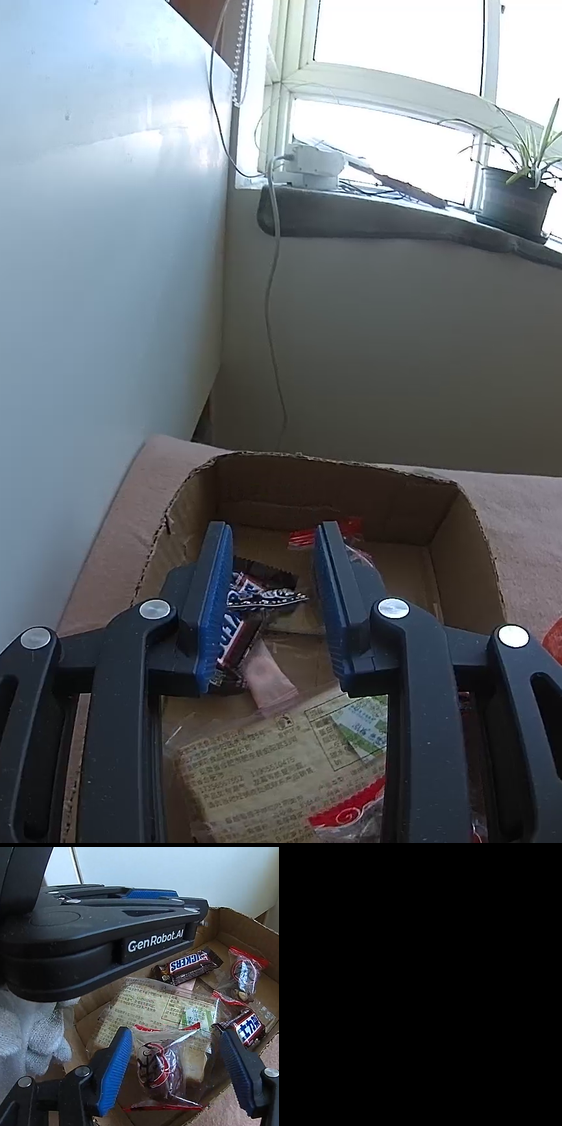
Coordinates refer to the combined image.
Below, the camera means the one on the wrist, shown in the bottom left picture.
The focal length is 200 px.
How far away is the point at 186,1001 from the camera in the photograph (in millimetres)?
178

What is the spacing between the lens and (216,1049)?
155 mm

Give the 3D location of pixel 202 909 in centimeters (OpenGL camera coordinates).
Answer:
(4.5, 5.8, -13.8)

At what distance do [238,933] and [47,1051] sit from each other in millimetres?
262

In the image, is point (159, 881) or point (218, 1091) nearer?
point (218, 1091)

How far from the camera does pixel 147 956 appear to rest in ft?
0.24

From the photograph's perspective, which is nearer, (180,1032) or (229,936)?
(180,1032)

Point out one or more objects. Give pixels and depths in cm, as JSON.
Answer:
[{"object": "large flat packet", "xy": [157, 1003], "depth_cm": 18.3}]

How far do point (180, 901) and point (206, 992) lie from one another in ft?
0.48

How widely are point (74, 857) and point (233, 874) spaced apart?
1.085 ft

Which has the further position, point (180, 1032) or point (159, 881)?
point (159, 881)

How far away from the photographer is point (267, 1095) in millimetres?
57

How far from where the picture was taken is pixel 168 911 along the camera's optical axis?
0.271ft

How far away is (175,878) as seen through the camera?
0.28 m

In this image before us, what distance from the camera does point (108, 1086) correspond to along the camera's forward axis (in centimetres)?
7.5

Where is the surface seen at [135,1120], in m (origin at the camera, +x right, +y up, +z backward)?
(-0.009, -0.122, -0.157)

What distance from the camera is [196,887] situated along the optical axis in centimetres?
32.2

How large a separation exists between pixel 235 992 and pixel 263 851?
16.66 inches
